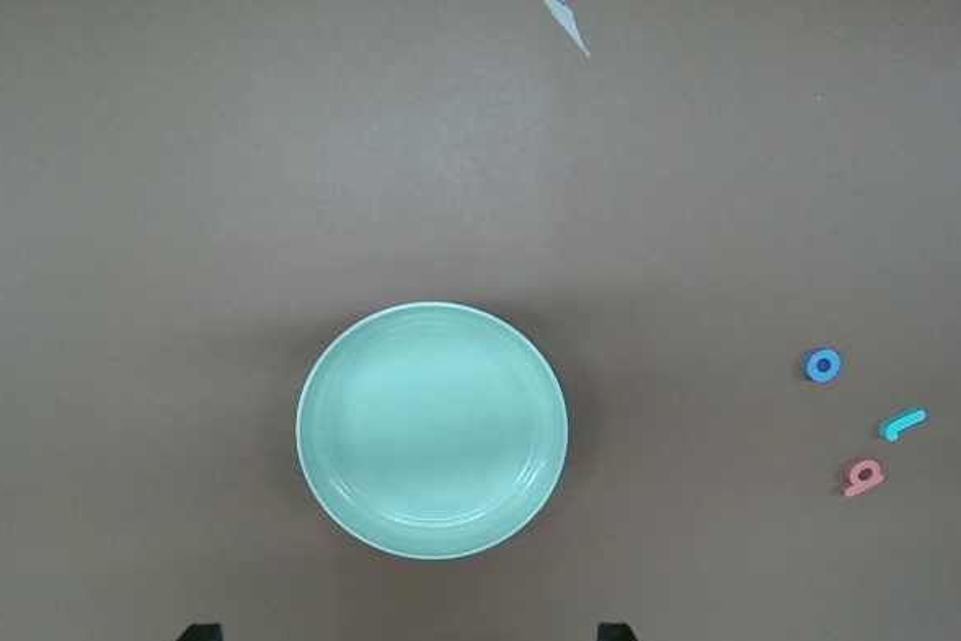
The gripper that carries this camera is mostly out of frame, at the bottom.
Question: How far ahead of your fingertips is the green plate seen at (431, 428), counting only the way the gripper faces? (Unit: inches) Round it.
Answer: 13 inches

